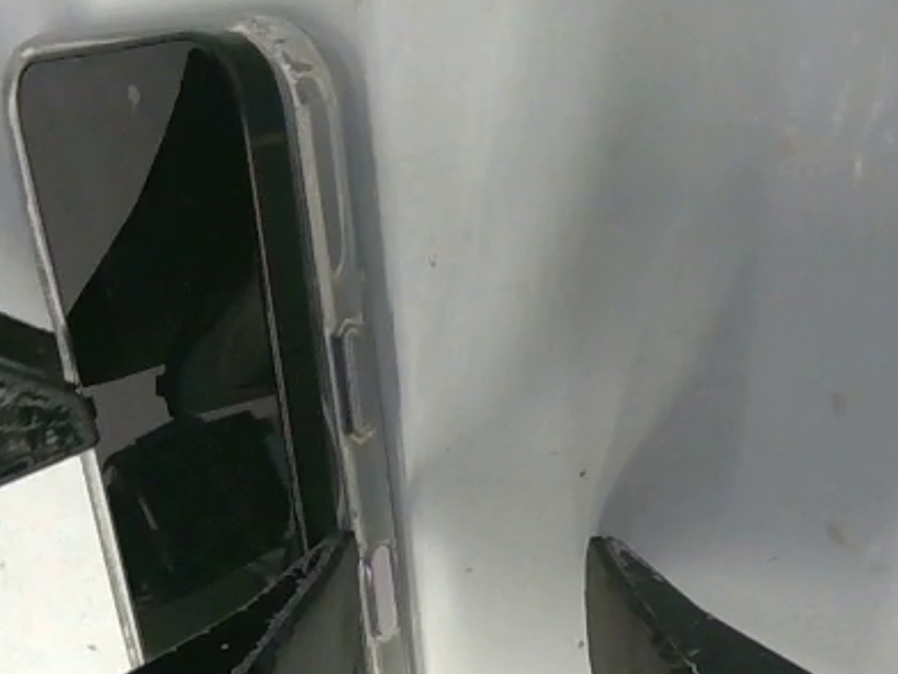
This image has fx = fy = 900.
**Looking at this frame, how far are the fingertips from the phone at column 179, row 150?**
about 7.9 centimetres

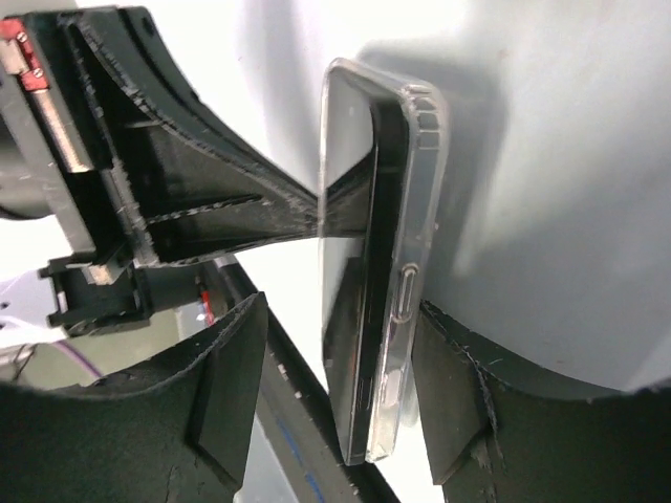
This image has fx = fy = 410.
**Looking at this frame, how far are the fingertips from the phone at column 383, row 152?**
about 6.6 centimetres

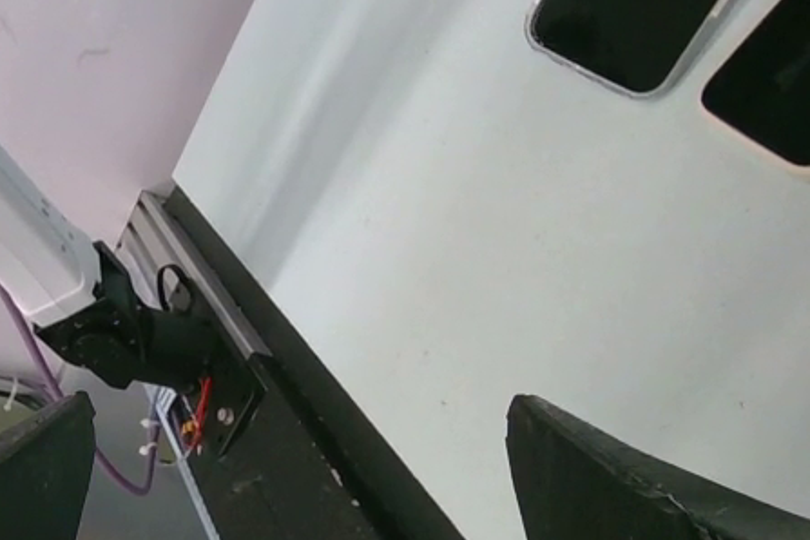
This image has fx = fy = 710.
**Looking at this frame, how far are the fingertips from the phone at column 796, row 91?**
about 25.6 centimetres

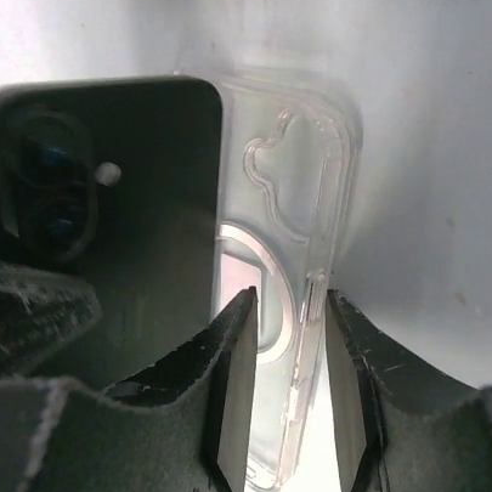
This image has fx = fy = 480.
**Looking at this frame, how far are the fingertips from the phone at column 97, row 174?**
about 6.7 centimetres

